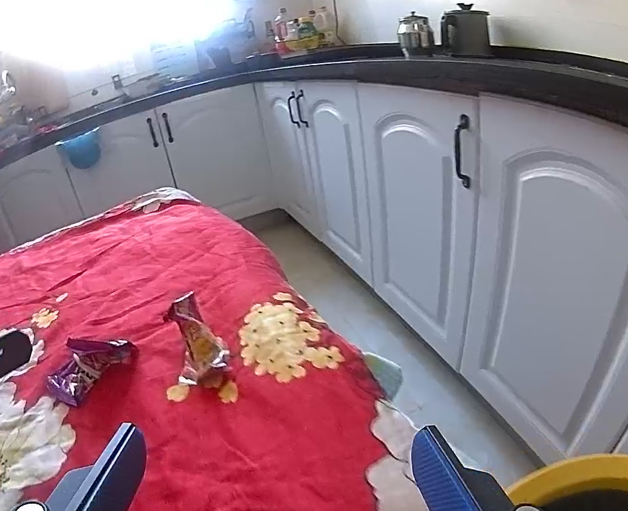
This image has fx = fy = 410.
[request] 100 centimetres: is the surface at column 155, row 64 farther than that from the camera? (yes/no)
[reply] yes
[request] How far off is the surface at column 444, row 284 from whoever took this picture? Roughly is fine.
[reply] ~83 centimetres
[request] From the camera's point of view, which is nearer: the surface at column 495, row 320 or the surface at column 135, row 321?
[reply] the surface at column 135, row 321
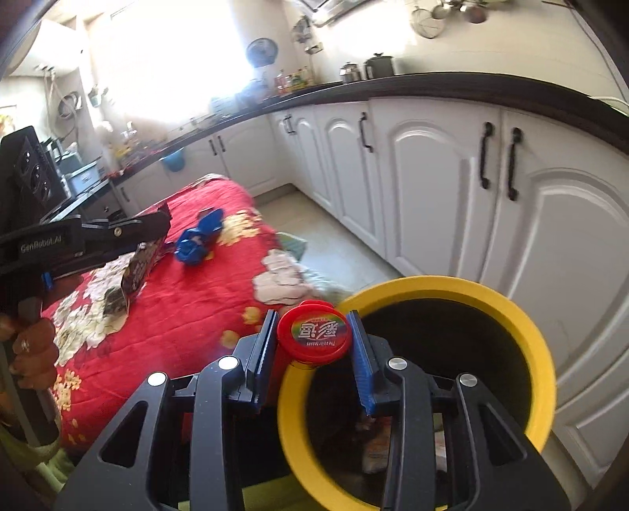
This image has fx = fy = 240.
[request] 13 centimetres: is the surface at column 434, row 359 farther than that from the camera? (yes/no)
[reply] yes
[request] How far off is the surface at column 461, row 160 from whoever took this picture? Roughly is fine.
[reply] ~38 centimetres
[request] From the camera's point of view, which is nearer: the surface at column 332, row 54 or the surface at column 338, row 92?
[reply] the surface at column 338, row 92
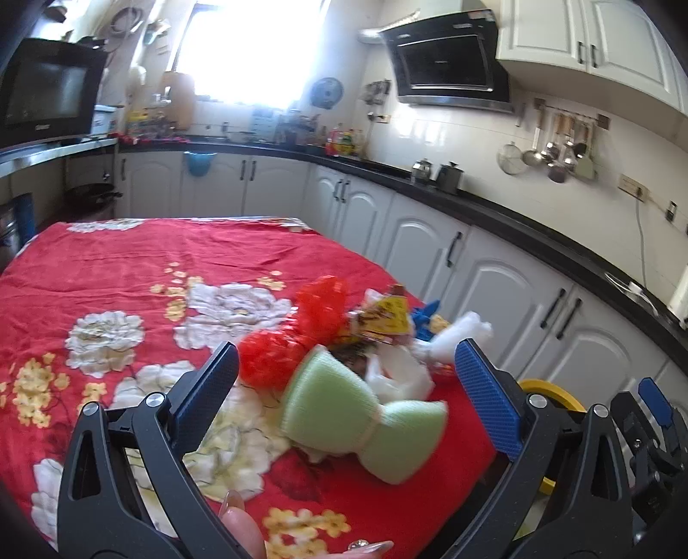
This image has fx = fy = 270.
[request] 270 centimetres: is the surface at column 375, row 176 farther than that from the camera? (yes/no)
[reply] no
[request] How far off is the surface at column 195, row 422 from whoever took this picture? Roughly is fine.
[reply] ~7 centimetres
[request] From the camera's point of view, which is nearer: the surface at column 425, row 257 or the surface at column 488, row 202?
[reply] the surface at column 425, row 257
